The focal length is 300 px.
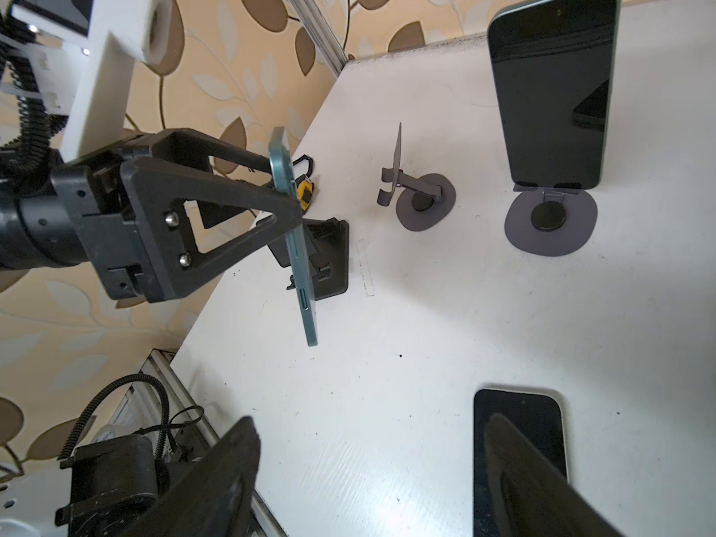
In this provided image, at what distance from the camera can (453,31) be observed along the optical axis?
53.2cm

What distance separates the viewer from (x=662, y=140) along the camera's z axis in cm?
27.9

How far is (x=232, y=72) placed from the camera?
58.9 centimetres

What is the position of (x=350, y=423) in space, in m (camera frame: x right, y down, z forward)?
(-0.008, 0.162, 0.344)

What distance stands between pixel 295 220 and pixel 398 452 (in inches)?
9.76

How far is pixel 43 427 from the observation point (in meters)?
0.54

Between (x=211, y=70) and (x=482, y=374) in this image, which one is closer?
(x=482, y=374)

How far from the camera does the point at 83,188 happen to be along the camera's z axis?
0.14 m

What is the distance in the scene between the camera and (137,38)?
0.466ft

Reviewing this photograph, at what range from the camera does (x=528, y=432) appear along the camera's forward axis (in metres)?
0.25

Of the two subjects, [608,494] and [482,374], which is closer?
[608,494]

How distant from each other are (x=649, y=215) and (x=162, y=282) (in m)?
0.39

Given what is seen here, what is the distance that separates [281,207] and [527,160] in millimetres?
219

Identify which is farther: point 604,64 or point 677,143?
point 677,143

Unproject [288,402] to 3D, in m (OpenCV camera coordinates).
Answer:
(-0.088, 0.163, 0.401)

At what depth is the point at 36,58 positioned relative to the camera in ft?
0.47

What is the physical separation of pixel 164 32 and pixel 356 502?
37.7 cm
